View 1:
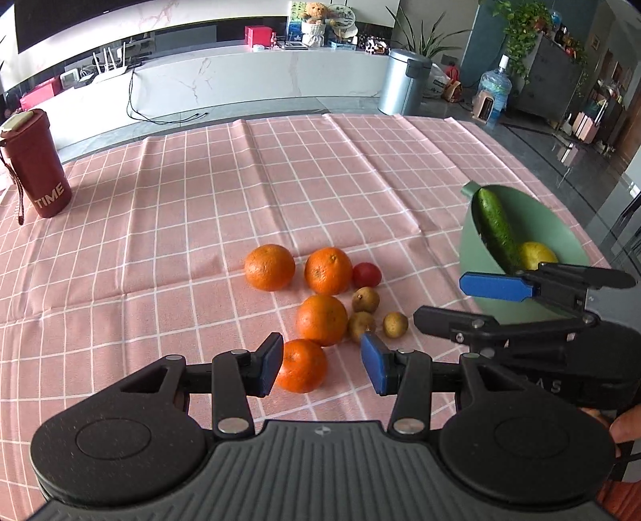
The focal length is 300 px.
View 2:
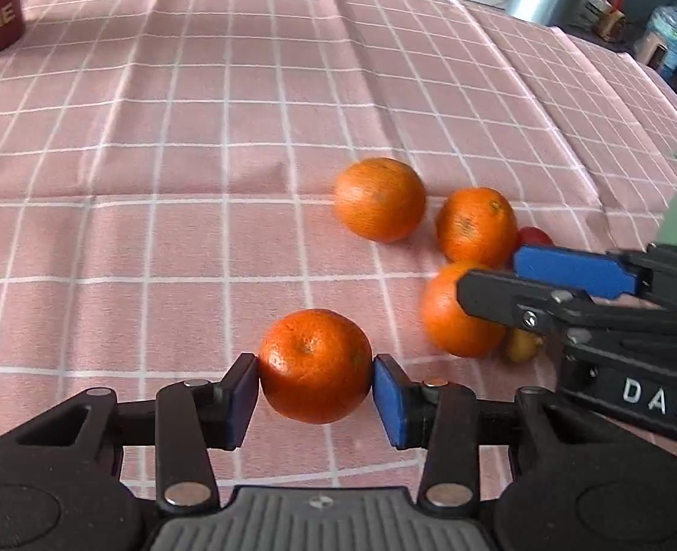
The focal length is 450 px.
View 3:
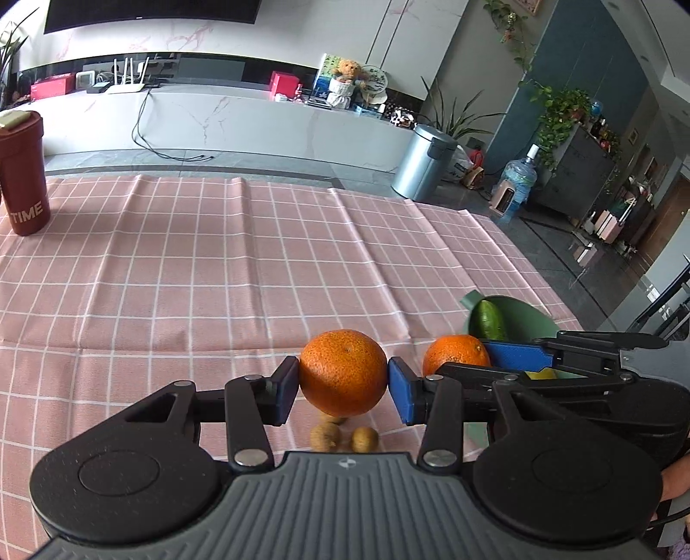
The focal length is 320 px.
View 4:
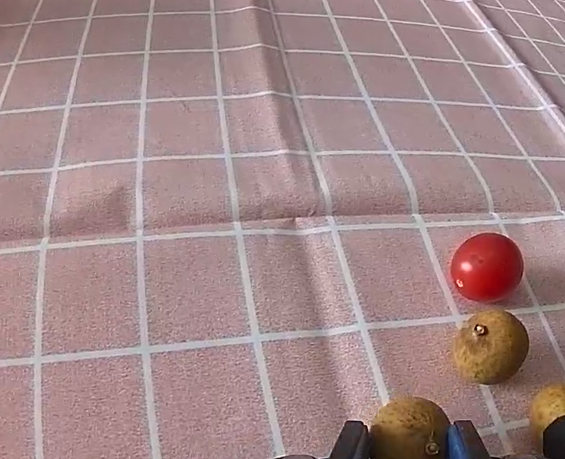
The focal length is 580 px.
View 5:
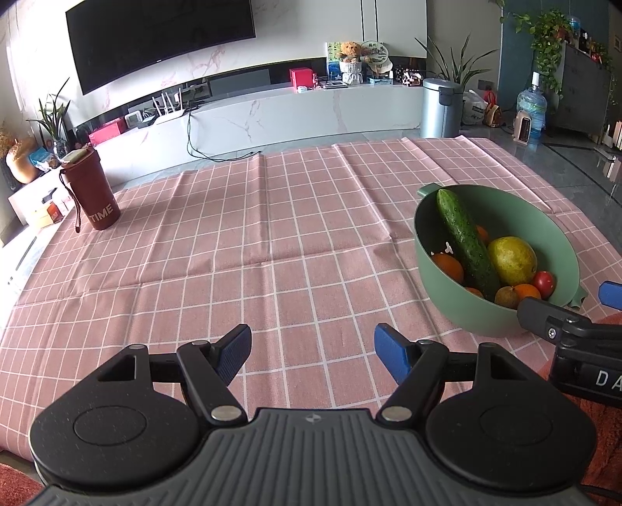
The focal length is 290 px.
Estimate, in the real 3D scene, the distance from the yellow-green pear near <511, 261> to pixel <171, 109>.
Somewhere around 2.005 metres.
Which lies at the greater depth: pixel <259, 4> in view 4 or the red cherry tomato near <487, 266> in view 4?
Pixel <259, 4> in view 4.
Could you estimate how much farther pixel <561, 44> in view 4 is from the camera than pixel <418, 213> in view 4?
Just about 0.153 metres.
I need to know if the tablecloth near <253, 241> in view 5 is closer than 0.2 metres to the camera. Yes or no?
no
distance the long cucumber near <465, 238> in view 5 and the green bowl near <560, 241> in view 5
Around 0.132 metres.
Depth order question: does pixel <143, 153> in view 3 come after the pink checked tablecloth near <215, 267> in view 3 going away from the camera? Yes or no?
yes
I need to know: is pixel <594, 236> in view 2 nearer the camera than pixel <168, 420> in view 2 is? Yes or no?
no
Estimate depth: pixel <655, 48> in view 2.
About 1.561 metres from the camera.
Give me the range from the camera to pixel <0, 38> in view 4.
It's about 0.317 metres away.
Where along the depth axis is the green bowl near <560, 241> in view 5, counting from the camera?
Somewhere near 0.249 metres.
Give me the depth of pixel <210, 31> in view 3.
Its depth is about 1.175 metres.
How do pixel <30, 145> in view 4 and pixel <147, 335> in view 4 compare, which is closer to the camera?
Pixel <147, 335> in view 4 is closer to the camera.
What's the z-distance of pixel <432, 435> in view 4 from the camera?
Depth: 0.140 metres.
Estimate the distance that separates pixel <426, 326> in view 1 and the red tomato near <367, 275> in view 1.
It comes to 0.121 metres.
